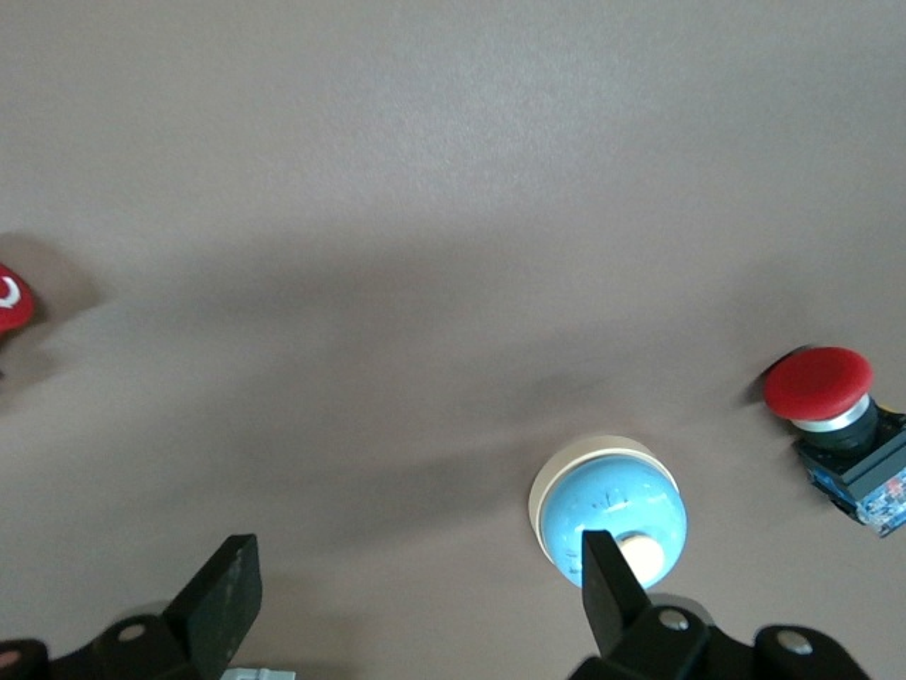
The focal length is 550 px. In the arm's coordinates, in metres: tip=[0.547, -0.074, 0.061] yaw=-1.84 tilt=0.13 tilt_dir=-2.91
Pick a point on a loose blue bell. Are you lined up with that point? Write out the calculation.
Loose blue bell: pixel (610, 513)
Where the gripper would land: (418, 449)
Gap right in the image: about 0.073 m
Gap up in the image: about -0.015 m
Image right, in the arm's axes = (cos(yaw), sin(yaw)) = (cos(-1.84), sin(-1.84)) = (-0.266, -0.964)
Image up, in the arm's axes = (-sin(yaw), cos(yaw)) = (0.964, -0.266)
Move = gap right * image right + gap up * image up = 0.073 * (-0.266, -0.964) + (-0.015) * (0.964, -0.266) = (-0.034, -0.066) m
Target = tip + move = (0.547, -0.074) + (-0.034, -0.066) = (0.513, -0.140) m
Distance to move = sqrt((-0.034)^2 + (-0.066)^2) = 0.074 m
Lined up (within 0.02 m)? 0.074 >= 0.02, so no
